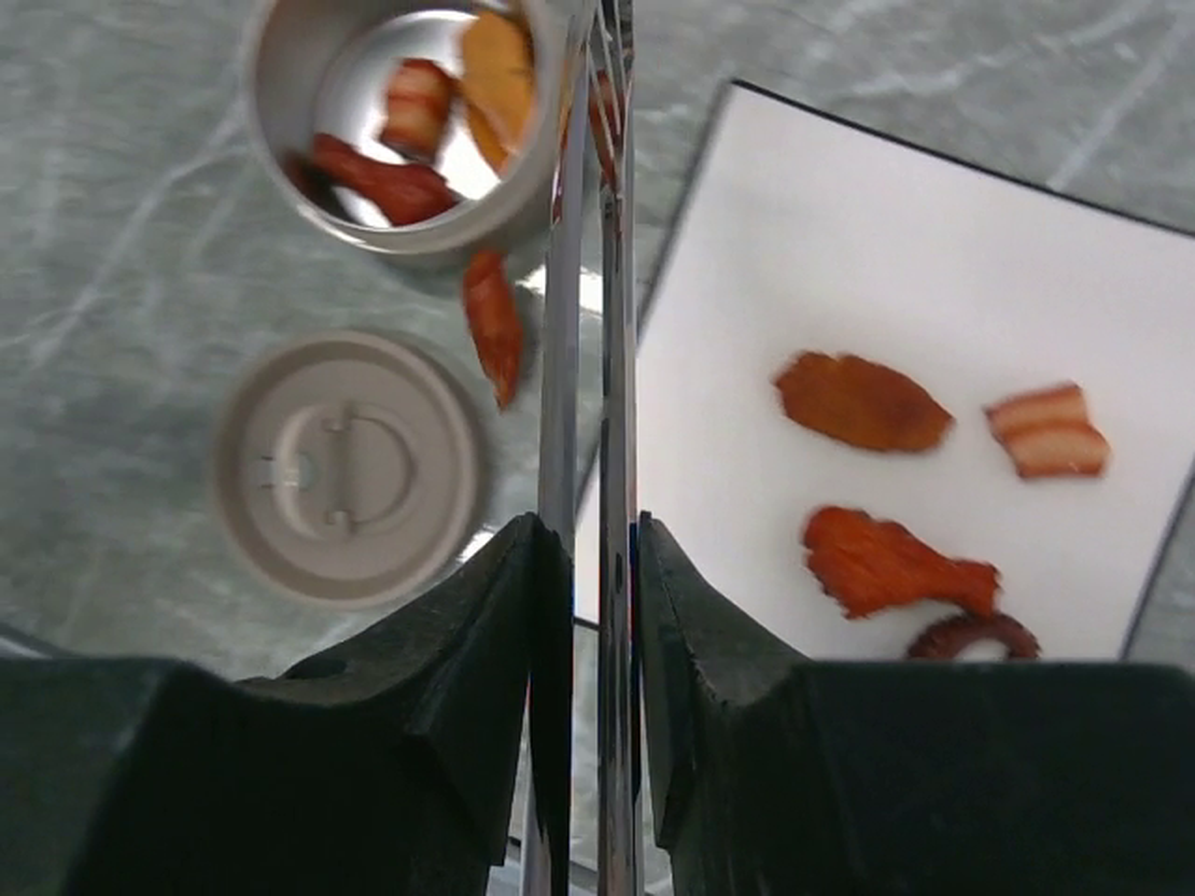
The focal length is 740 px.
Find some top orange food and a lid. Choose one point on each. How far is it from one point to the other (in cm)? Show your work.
Top orange food: at (852, 400), depth ~ 27.3 cm
Lid: at (346, 465), depth ~ 29.9 cm
Difference across the image ~ 19.9 cm
Depth difference = 29.9 - 27.3 = 2.6 cm
Total distance = sqrt(difference across the image**2 + depth difference**2) = sqrt(19.9**2 + 2.6**2) = 20.1 cm
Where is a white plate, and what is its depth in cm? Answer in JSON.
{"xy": [831, 238], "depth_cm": 27.9}
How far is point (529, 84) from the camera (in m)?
0.28
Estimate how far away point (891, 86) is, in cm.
29.1
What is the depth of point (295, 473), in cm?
29.8
